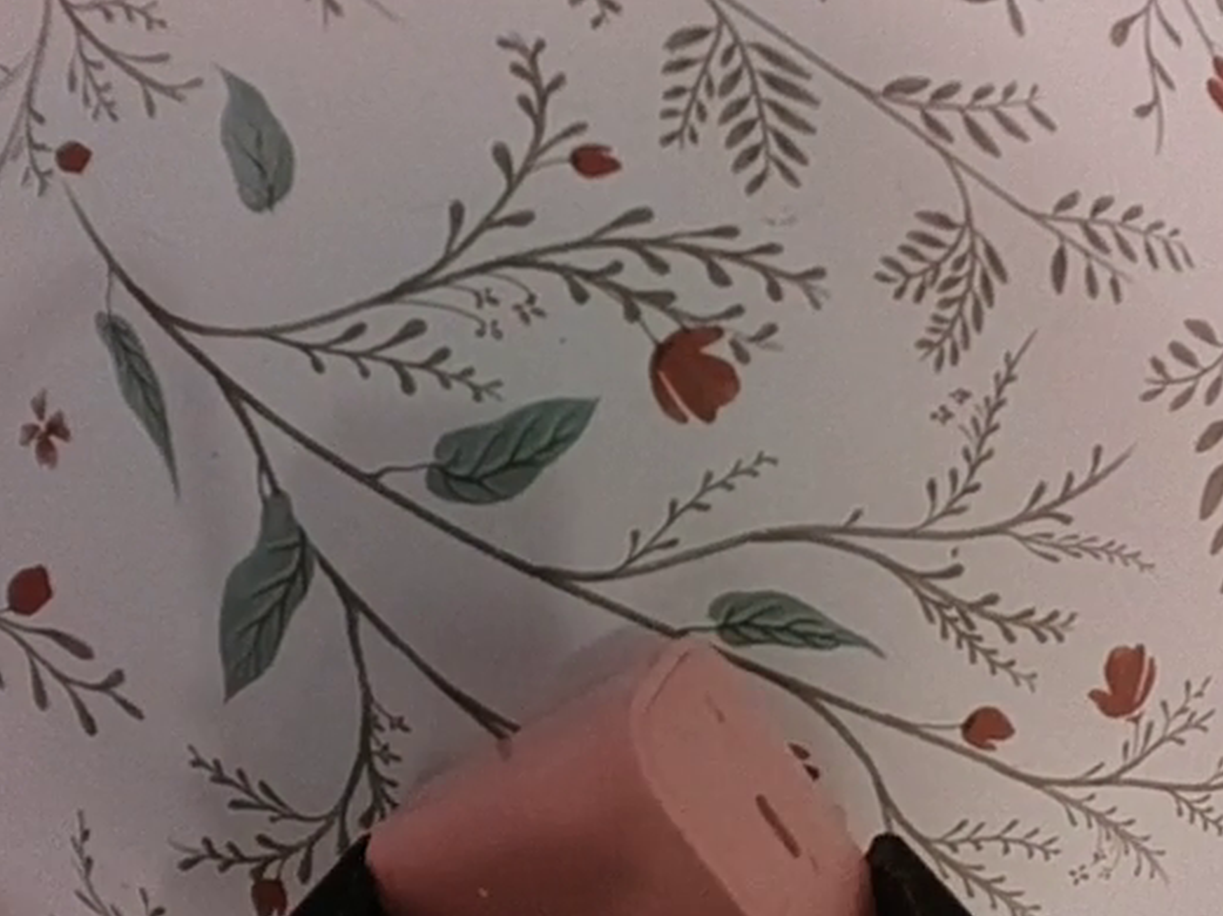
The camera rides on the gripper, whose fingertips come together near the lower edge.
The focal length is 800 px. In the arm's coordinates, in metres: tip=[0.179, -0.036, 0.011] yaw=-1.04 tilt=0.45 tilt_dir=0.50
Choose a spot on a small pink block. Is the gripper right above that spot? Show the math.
Small pink block: pixel (637, 872)
Going straight down, the gripper lands at: (629, 886)
Gap right in the picture ≈ 0.000 m
Gap up in the picture ≈ 0.014 m
Picture right, in the arm's axes = (cos(yaw), sin(yaw)) = (cos(-1.04), sin(-1.04)) = (0.506, -0.862)
Picture up, in the arm's axes = (-sin(yaw), cos(yaw)) = (0.862, 0.506)
Move = gap right · picture right + gap up · picture up = 0.000 · (0.506, -0.862) + 0.014 · (0.862, 0.506) = (0.012, 0.007) m
Goal = tip + move = (0.179, -0.036) + (0.012, 0.007) = (0.191, -0.029) m
Length of the move = √(0.012² + 0.007²) = 0.014 m
Lined up (within 0.02 m)? 0.014 < 0.02, so yes
